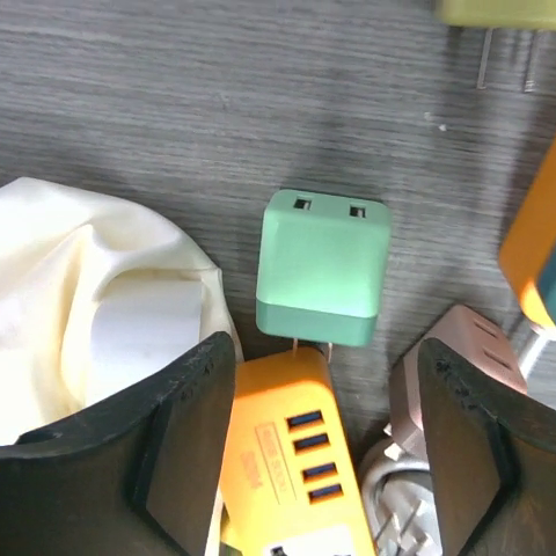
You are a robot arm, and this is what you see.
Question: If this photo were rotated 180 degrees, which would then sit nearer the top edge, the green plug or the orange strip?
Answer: The orange strip.

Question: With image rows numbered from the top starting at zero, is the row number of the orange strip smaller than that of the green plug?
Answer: No.

